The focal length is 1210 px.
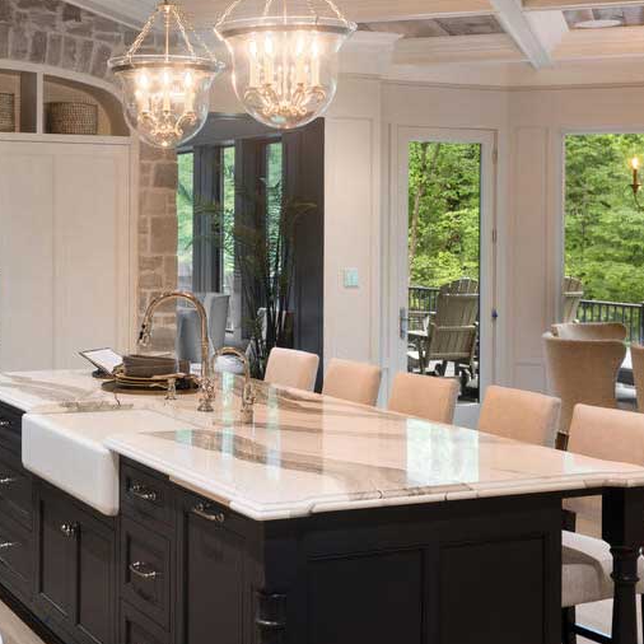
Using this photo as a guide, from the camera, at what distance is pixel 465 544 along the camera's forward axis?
9.72 feet

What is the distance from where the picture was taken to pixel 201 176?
30.3 feet

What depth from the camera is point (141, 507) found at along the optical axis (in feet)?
11.4

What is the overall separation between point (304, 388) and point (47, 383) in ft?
3.52

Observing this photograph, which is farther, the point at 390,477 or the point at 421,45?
the point at 421,45

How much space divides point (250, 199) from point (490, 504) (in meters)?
5.29

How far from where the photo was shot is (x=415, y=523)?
291cm

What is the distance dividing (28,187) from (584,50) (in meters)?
3.66

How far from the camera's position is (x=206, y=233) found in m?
9.08

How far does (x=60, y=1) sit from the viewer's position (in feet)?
23.1

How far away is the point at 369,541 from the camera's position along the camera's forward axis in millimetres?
2866

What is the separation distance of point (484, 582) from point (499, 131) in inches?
243

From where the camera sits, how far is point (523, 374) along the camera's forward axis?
8834 mm

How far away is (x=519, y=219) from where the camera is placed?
346 inches

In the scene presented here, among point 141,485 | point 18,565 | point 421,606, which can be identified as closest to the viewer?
point 421,606

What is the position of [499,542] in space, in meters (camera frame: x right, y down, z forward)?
(0.44, 0.55, 3.00)

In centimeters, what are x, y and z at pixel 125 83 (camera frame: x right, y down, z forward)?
(-73, -89, 451)

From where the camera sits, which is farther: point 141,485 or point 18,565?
point 18,565

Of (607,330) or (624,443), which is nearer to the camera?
(624,443)

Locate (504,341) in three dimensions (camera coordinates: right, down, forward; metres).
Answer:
(1.35, 0.15, 8.86)

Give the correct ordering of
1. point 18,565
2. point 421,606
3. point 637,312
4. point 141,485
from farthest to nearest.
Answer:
point 637,312
point 18,565
point 141,485
point 421,606

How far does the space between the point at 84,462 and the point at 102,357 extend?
168cm

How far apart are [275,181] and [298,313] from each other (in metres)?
0.96
